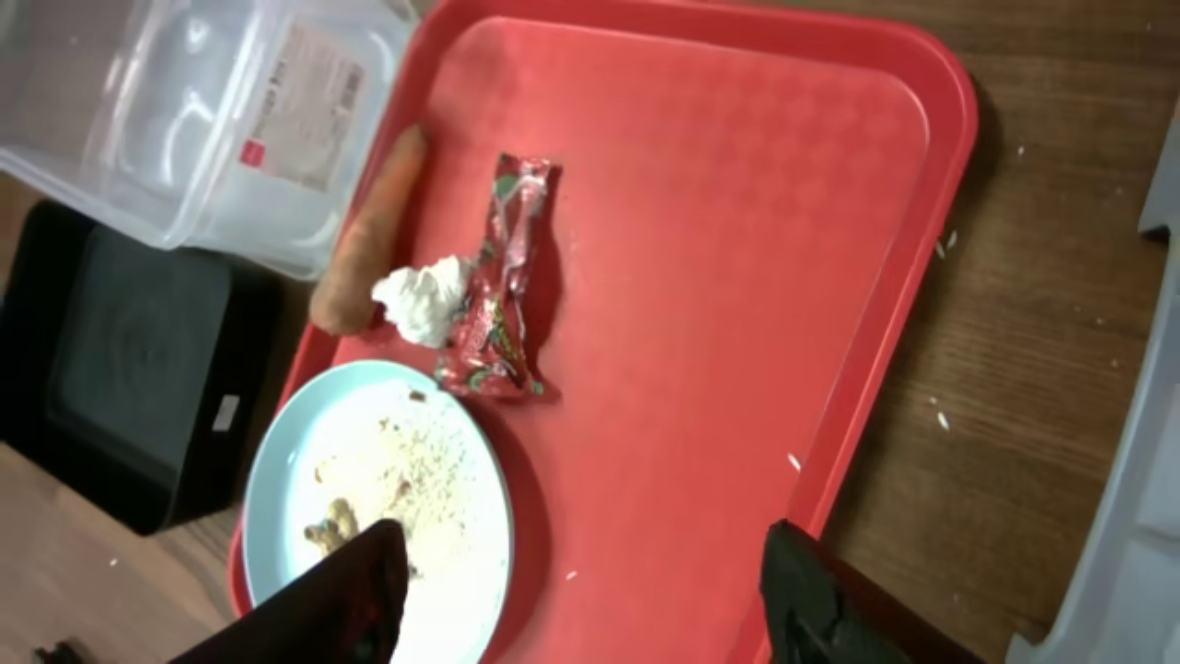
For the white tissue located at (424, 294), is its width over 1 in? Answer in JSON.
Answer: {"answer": true}
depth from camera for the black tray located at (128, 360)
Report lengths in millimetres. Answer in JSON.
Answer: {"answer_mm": 451}
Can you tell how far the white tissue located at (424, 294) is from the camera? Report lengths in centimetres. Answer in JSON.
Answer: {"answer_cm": 29.8}
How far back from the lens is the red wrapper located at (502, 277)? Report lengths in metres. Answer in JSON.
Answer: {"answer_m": 0.297}
